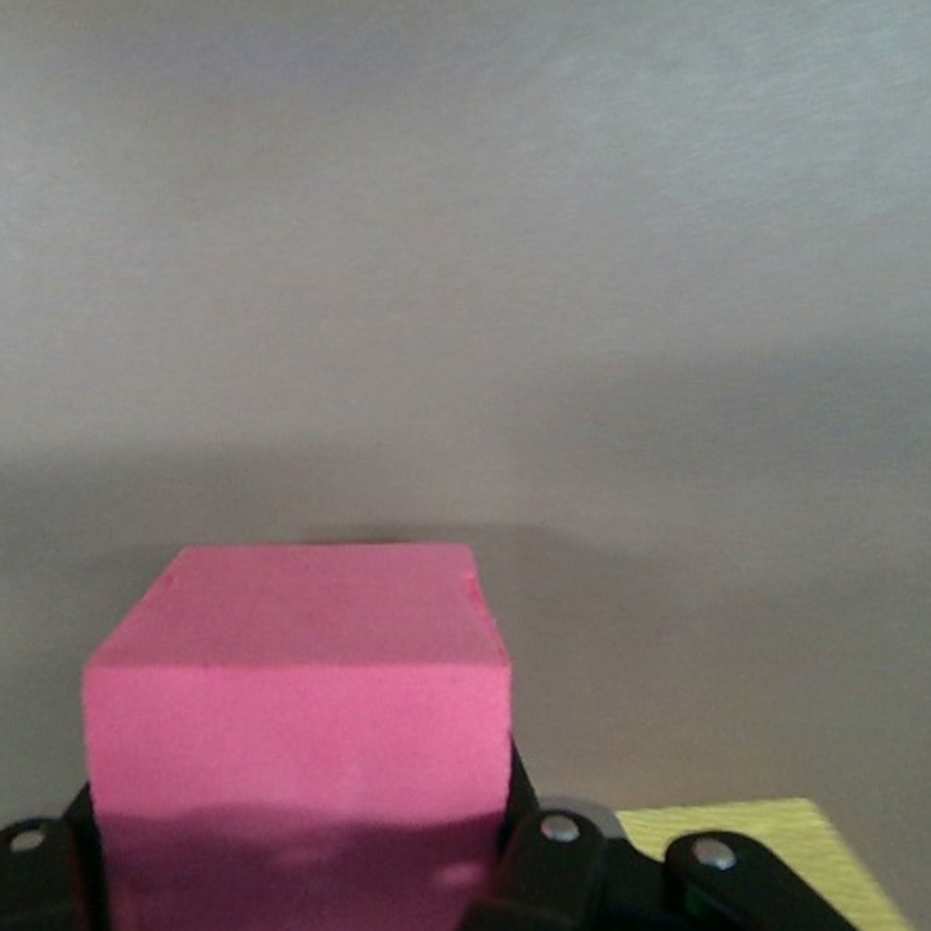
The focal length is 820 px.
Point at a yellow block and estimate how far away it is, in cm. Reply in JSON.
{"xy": [792, 828], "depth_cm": 20.5}
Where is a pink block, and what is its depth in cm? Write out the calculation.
Location: (298, 716)
Edges: (87, 747), (509, 747)
Size in the image = 509 - 87 = 422 px
Actual size ~ 5.8 cm
Distance = focal length * actual size / size in the image = 820 * 5.8 / 422 = 11.3 cm
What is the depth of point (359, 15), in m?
0.185
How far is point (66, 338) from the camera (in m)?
0.204
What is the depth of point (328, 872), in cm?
11.3
